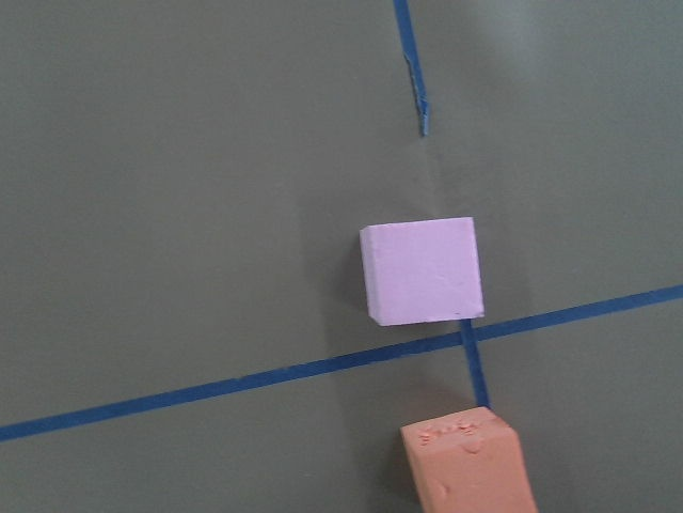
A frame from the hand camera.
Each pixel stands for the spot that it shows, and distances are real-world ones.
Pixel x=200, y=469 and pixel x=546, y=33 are 0.40 m apart.
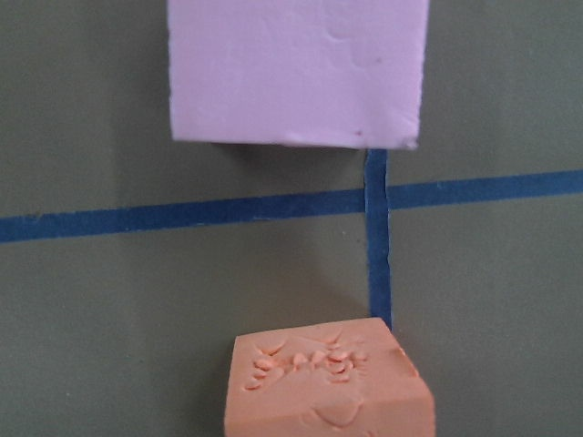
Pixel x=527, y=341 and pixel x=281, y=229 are 0.12 m apart.
